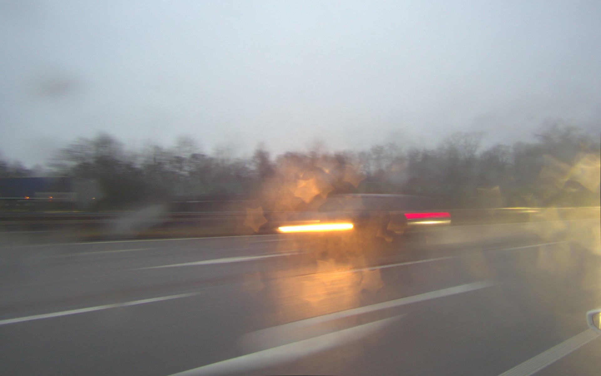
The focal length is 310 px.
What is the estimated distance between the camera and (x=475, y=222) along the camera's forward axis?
1466 centimetres

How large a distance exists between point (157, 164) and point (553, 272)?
38222 mm

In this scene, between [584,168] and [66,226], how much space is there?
41.3 meters

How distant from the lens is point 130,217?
9.54 meters

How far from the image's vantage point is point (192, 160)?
1617 inches

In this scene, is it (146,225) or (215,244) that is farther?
(146,225)

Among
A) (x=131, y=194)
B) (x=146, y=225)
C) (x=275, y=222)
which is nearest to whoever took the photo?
(x=146, y=225)

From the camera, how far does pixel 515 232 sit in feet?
37.0

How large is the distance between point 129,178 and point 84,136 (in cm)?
1539

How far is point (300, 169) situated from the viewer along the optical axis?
4142 cm

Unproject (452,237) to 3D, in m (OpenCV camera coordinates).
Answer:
(4.61, 1.41, 9.47)

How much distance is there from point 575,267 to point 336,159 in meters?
35.2

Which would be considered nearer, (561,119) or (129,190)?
(129,190)

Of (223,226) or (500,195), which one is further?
(500,195)

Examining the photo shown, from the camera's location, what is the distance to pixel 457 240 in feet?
30.4

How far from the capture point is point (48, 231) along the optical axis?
8561mm

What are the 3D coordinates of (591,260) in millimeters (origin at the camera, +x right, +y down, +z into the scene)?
(6280, 1467, 6714)

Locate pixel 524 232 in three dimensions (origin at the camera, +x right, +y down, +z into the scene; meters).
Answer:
(8.16, 1.49, 11.36)

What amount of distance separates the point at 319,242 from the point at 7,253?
8.33 meters

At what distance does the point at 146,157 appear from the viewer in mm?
38998

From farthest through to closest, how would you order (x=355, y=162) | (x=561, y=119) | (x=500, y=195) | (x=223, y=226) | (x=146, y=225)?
1. (x=355, y=162)
2. (x=561, y=119)
3. (x=500, y=195)
4. (x=223, y=226)
5. (x=146, y=225)

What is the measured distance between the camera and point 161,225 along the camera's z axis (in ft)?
32.5

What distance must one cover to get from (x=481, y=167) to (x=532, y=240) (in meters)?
31.5
